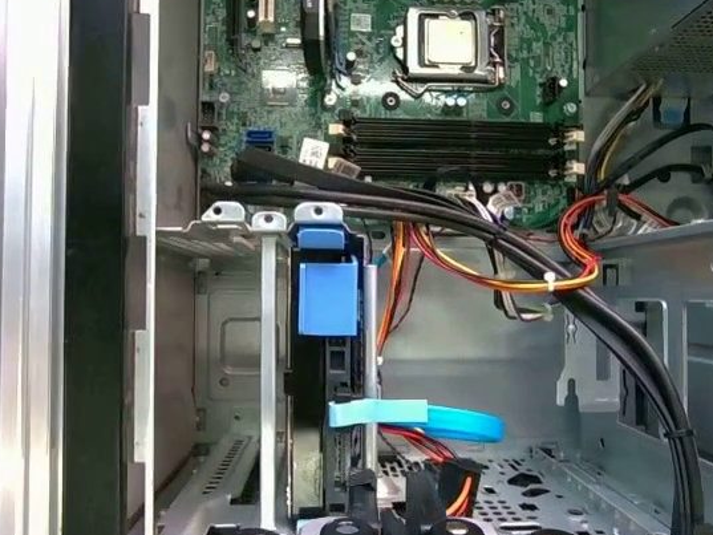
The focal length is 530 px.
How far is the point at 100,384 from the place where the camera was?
0.168m

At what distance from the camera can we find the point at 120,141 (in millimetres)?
172

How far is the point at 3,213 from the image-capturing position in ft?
1.109

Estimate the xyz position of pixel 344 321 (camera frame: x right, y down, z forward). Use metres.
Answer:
(-0.004, 0.020, 0.189)

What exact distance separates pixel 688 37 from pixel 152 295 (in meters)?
0.294

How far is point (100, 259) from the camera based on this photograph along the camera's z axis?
6.67 inches

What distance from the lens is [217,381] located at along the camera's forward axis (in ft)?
1.097

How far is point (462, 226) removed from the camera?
0.905ft

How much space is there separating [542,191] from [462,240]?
60 millimetres

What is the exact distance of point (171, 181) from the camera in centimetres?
27.0

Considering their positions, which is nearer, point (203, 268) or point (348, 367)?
point (348, 367)

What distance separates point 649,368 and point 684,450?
3.6cm

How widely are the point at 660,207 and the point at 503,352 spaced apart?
0.478ft

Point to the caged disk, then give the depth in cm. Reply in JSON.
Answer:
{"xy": [324, 398], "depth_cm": 19.2}

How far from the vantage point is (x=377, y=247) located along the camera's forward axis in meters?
0.340

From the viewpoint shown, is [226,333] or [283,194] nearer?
[283,194]

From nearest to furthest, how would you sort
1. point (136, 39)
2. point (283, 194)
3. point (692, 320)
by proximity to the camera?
1. point (136, 39)
2. point (283, 194)
3. point (692, 320)

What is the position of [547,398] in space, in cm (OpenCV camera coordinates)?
(12.9, 8.9, 35.0)
